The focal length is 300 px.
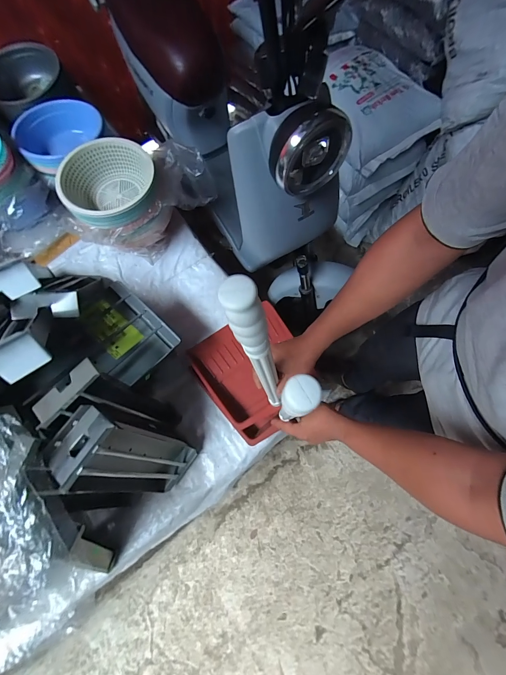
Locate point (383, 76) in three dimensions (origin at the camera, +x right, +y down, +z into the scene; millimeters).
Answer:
(449, -900, 930)

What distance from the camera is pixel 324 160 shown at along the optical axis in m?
0.541

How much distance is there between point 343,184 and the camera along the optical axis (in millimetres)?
1012

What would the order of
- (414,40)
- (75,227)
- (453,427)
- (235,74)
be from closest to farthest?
1. (453,427)
2. (75,227)
3. (414,40)
4. (235,74)

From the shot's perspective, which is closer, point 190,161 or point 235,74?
point 190,161

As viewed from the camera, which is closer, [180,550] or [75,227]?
[75,227]

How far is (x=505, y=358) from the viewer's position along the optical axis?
266 mm

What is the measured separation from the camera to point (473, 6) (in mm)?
669

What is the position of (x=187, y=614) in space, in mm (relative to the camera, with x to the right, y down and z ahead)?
(-202, 864, 1022)

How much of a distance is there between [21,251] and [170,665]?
1302 millimetres

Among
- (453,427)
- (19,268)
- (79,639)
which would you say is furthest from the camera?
(79,639)

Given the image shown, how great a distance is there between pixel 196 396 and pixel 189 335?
169 mm

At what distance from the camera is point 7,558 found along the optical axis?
45.2 centimetres

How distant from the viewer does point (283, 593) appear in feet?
3.338

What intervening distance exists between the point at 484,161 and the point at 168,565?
1.315 m

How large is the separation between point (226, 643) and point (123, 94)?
6.737 ft

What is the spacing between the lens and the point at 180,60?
72.2cm

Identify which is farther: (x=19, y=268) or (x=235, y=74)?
(x=235, y=74)

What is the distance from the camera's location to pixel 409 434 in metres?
0.385

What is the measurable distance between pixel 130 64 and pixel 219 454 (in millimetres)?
1187

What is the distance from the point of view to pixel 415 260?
351mm

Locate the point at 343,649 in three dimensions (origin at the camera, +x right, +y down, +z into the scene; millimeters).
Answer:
(278, 929, 959)

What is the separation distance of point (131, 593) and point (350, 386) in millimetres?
1011
